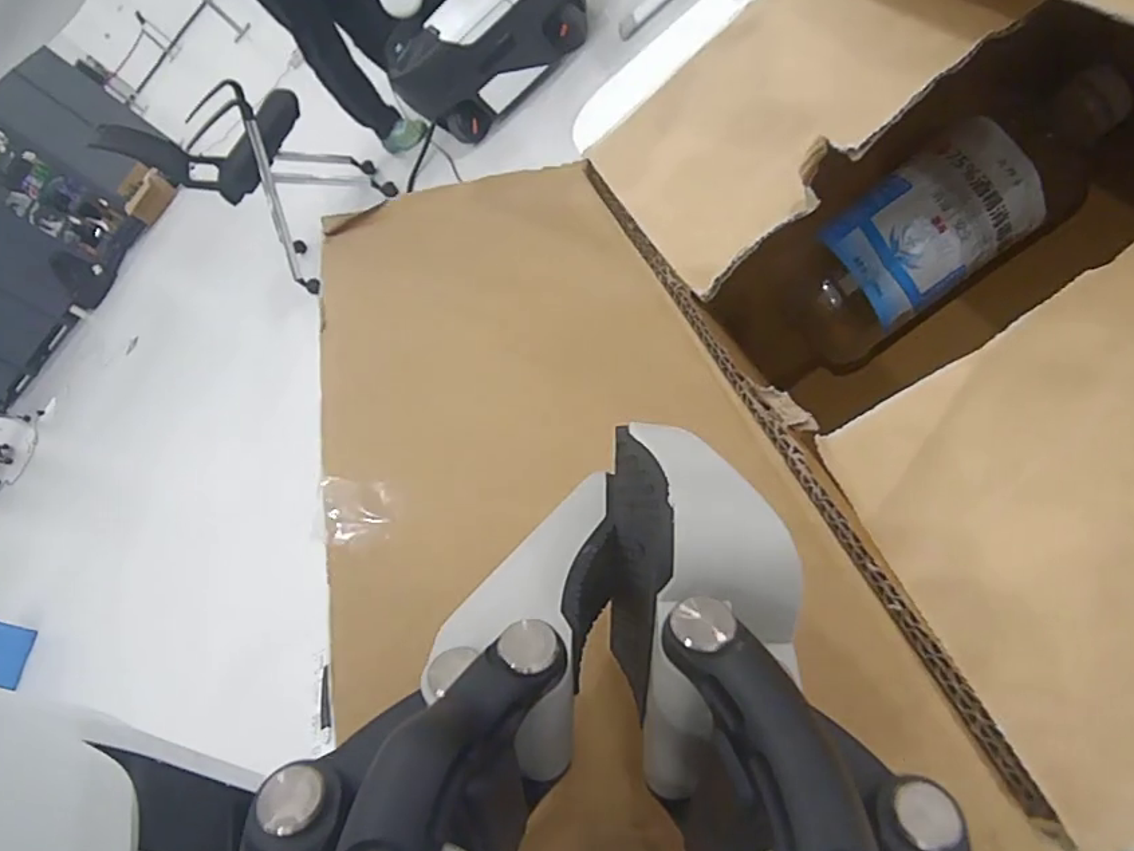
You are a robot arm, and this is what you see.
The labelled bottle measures 6.1 cm across.
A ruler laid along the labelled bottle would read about 19.3 cm.
